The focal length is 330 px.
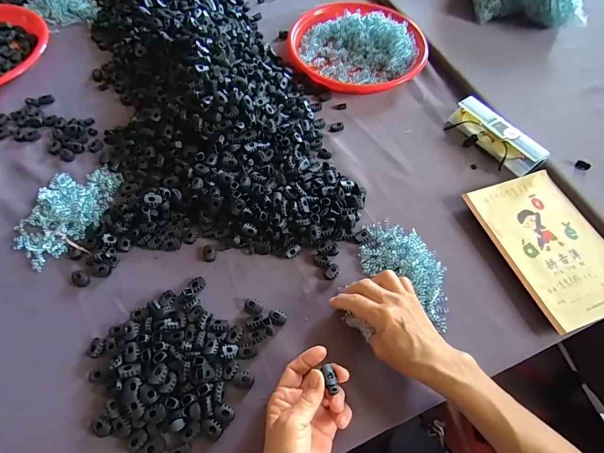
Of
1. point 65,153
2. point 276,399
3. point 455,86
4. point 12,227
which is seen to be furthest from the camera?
point 455,86

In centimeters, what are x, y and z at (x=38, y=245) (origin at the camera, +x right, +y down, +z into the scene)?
(-35.1, 2.6, 44.0)

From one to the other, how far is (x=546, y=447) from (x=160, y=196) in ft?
1.60

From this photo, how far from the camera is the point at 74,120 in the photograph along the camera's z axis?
552 millimetres

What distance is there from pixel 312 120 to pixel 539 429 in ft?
1.59

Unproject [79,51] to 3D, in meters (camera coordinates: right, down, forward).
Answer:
(-0.433, -0.339, 0.653)

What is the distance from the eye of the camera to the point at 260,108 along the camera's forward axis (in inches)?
20.40

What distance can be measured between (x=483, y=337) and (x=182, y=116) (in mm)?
502

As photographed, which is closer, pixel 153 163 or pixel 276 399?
pixel 276 399

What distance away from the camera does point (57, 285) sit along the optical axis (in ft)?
1.37

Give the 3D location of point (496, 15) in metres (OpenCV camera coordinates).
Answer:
(0.399, -0.434, 0.706)

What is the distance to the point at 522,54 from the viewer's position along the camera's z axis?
0.69 metres

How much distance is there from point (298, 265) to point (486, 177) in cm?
33.2

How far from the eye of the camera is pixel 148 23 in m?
0.63

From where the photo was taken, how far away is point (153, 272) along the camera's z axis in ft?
1.41

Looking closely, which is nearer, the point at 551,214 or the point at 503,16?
the point at 551,214

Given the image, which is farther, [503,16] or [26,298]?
[503,16]

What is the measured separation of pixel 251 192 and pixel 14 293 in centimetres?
32.4

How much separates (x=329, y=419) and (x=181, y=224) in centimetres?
30.4

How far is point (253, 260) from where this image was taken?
1.439 feet

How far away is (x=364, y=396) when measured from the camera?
1.209 ft

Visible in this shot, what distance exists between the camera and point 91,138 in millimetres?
540

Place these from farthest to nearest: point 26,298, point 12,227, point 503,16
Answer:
point 503,16, point 12,227, point 26,298
